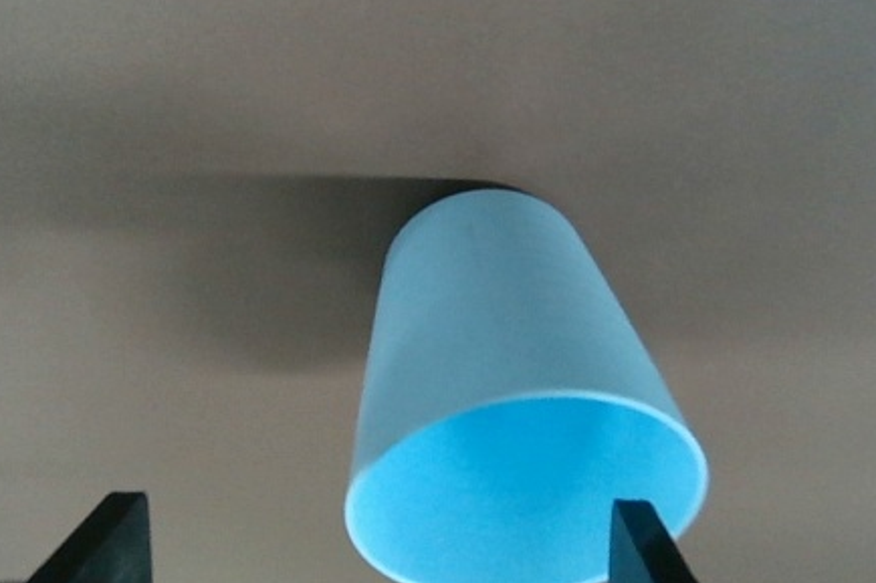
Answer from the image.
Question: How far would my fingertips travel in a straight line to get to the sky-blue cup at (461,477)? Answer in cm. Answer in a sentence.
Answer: The gap between the jaw tips and the sky-blue cup at (461,477) is about 4.8 centimetres.

